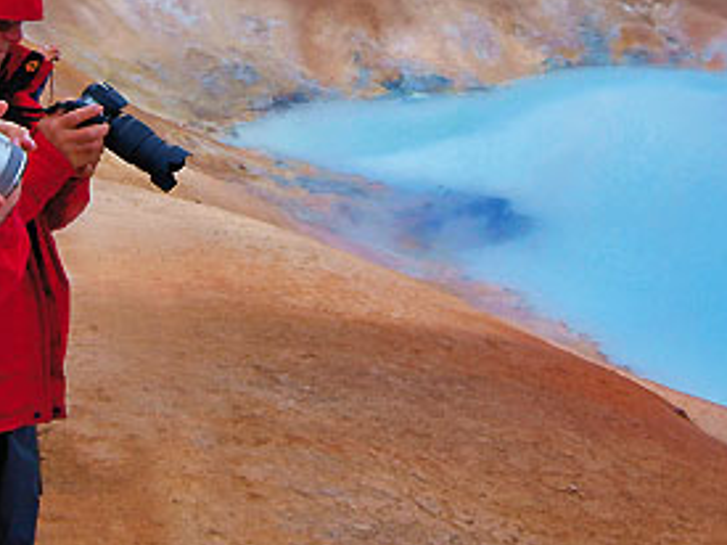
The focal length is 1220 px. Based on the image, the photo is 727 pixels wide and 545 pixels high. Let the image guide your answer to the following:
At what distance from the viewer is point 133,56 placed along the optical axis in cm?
1609

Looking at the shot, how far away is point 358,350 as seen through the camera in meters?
5.78

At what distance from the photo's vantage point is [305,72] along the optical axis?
1737 cm

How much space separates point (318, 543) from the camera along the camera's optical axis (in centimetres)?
372

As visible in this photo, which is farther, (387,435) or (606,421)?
(606,421)

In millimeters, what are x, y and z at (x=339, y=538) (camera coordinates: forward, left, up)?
(3783, 70, -819)

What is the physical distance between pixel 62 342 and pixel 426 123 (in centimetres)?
1404

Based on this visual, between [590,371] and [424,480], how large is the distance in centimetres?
268

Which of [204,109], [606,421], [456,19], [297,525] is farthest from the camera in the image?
[456,19]

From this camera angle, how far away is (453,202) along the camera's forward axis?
13.4 meters

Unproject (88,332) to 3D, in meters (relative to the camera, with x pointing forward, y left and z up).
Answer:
(5.29, 1.12, -0.25)

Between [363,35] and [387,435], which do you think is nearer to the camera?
[387,435]

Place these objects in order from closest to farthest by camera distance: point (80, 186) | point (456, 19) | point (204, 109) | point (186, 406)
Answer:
point (80, 186) < point (186, 406) < point (204, 109) < point (456, 19)

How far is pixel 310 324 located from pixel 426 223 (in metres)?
6.76

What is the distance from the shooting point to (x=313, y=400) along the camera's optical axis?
4.90 m

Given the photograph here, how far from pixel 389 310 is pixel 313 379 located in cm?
178

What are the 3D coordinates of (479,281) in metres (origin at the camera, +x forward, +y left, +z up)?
(11.38, -1.09, -0.09)

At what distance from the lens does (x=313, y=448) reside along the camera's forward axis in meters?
4.39

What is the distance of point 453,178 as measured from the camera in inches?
562

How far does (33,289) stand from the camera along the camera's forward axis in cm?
259

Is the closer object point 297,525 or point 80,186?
point 80,186

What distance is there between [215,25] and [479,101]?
149 inches

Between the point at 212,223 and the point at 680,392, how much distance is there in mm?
3632
